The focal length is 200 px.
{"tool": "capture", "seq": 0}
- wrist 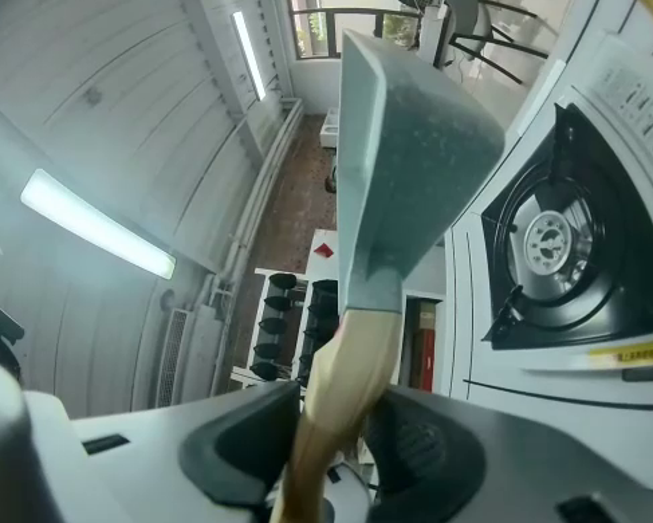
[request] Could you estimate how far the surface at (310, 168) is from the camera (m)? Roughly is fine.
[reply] Around 3.1 meters.
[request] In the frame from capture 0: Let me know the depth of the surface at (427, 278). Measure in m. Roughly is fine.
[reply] Around 1.7 meters.
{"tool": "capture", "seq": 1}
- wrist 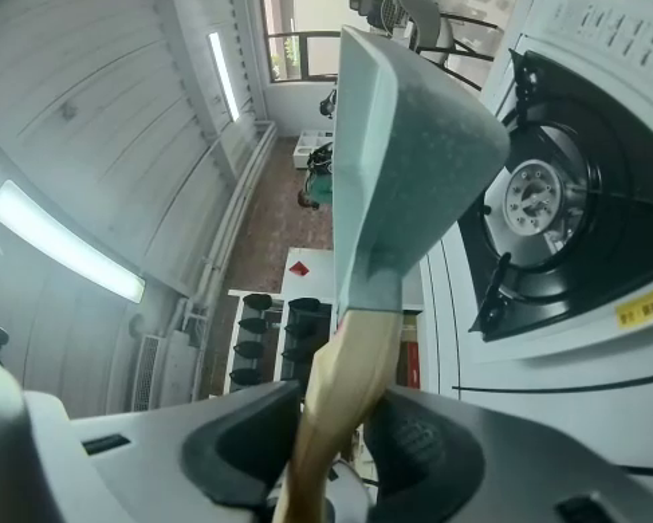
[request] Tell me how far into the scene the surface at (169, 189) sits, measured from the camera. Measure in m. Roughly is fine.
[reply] Around 1.8 meters.
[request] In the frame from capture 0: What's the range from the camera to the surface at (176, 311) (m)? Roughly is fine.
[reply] Around 1.6 meters.
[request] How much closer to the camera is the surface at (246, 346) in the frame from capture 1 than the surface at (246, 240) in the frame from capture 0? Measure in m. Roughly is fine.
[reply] 1.0 meters.
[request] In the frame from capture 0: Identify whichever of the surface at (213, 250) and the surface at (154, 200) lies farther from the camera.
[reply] The surface at (213, 250).
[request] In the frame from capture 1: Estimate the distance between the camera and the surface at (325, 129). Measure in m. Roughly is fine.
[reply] Around 3.5 meters.
